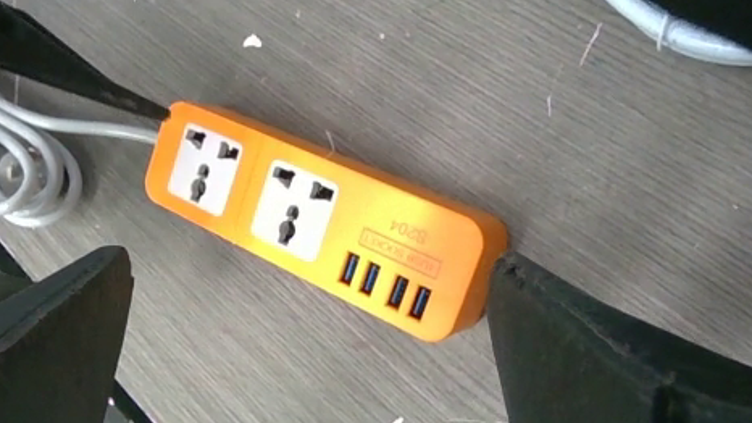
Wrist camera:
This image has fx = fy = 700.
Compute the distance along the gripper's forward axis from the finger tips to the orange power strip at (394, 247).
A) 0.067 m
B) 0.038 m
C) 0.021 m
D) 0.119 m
A
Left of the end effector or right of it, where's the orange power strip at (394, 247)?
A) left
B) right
B
